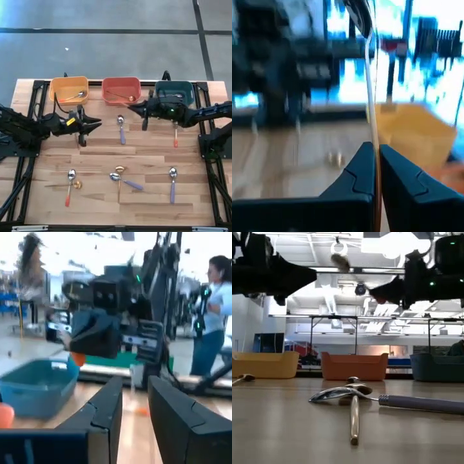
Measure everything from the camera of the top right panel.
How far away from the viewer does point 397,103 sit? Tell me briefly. Roughly 56.0 cm.
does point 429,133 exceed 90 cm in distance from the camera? no
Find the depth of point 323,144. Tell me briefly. Maybe 51.2 cm.
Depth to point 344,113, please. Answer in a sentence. I'd say 64.7 cm.
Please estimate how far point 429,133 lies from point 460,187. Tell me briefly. approx 20.3 cm
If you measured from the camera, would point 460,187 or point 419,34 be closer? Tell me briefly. Going with point 460,187.
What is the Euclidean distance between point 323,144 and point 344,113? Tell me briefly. About 16.2 cm.
